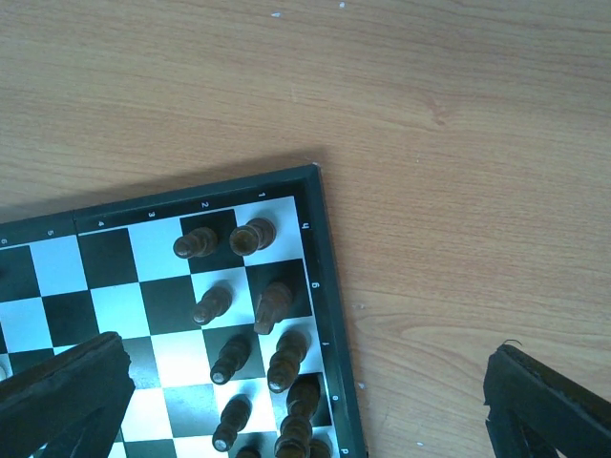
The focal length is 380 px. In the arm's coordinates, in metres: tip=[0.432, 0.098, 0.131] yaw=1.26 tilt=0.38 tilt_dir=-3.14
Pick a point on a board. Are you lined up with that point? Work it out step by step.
Board: at (88, 272)
Where the gripper would land: (335, 277)
Gap right in the picture ~ -0.141 m
Gap up in the picture ~ -0.002 m
Picture right, in the arm's axes = (cos(yaw), sin(yaw)) = (cos(1.26), sin(1.26)) = (0.306, 0.952)
Picture up, in the arm's axes = (-sin(yaw), cos(yaw)) = (-0.952, 0.306)
Move = gap right * picture right + gap up * picture up = -0.141 * (0.306, 0.952) + (-0.002) * (-0.952, 0.306) = (-0.041, -0.135) m
New position = tip + move = (0.432, 0.098) + (-0.041, -0.135) = (0.391, -0.037) m
Length of the move = sqrt((-0.041)**2 + (-0.135)**2) = 0.141 m
Lined up (within 0.02 m)? 0.141 >= 0.02, so no
